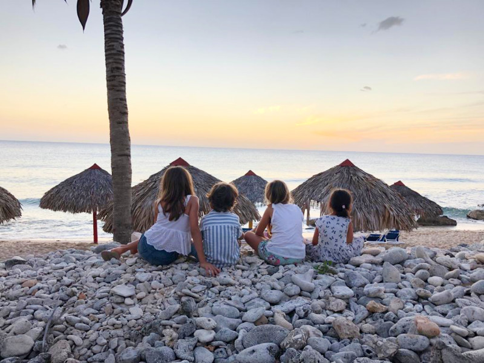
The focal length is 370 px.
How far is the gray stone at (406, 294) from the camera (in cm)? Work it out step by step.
Endpoints: (396, 294), (416, 294)
Physical span ~ 19.6 cm
Span in the image = 416 - 396 = 20 px
Distance from the camera = focal length * physical span / span in the image = 370 * 19.6 / 20 = 362.6 cm
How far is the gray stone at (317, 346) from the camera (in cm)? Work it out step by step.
Endpoints: (309, 337), (329, 349)
Physical span ~ 17.6 cm
Span in the image = sqrt((329 - 309)**2 + (349 - 337)**2) = 23 px
Distance from the camera = focal length * physical span / span in the image = 370 * 17.6 / 23 = 283.1 cm
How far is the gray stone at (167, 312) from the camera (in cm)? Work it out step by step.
Endpoints: (160, 319), (178, 304)
Physical span ~ 21.4 cm
Span in the image = sqrt((178 - 160)**2 + (319 - 304)**2) = 23 px
Distance from the camera = focal length * physical span / span in the image = 370 * 21.4 / 23 = 344.3 cm
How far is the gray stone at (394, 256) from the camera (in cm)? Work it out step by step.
Endpoints: (381, 256), (408, 256)
Physical span ~ 31.7 cm
Span in the image = 408 - 381 = 27 px
Distance from the camera = focal length * physical span / span in the image = 370 * 31.7 / 27 = 434.4 cm
